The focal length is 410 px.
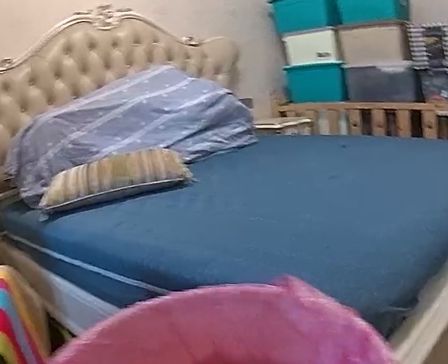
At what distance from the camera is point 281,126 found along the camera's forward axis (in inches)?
121.63

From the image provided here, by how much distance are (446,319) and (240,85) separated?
2768 mm

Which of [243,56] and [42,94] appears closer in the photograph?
[42,94]

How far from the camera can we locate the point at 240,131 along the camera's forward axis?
2203 millimetres

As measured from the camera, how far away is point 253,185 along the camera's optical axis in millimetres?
1283

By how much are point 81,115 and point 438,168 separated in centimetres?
146.9

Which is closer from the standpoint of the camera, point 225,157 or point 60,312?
point 60,312

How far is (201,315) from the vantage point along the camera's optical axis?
0.32 m

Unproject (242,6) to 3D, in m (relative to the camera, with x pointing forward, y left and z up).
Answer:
(3.180, -0.135, 1.488)

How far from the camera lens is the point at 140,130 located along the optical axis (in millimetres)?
1853

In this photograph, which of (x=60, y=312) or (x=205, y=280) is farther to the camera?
(x=60, y=312)

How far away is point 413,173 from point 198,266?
32.13 inches

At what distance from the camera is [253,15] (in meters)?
3.26

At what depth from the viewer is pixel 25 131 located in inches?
65.31

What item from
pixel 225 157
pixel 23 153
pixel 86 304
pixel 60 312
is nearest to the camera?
pixel 86 304

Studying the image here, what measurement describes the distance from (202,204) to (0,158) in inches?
51.35

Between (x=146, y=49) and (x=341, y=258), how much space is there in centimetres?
214.3

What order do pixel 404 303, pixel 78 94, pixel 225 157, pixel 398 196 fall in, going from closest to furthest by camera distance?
pixel 404 303 → pixel 398 196 → pixel 225 157 → pixel 78 94

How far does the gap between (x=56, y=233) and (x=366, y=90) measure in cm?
247.4

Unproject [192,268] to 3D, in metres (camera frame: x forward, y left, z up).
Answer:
(0.749, 0.060, -0.161)

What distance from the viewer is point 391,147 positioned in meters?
1.66

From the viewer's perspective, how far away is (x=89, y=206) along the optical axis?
1341 mm

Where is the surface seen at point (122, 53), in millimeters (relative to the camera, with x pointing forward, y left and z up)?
(2337, 609, 801)
